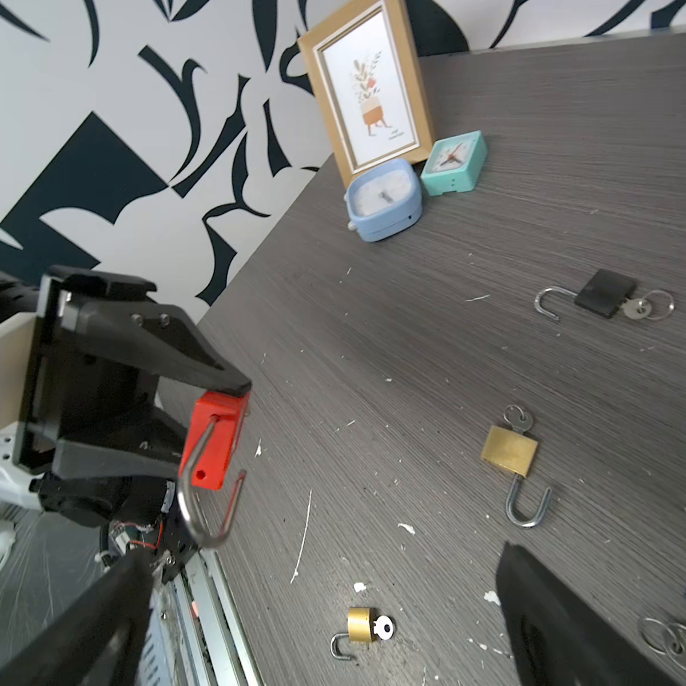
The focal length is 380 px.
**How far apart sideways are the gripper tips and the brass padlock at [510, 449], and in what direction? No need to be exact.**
14 cm to the right.

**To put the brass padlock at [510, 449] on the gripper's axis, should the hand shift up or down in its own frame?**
Down.

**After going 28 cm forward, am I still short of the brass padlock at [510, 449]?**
no

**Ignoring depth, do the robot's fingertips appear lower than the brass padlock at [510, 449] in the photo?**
Yes.

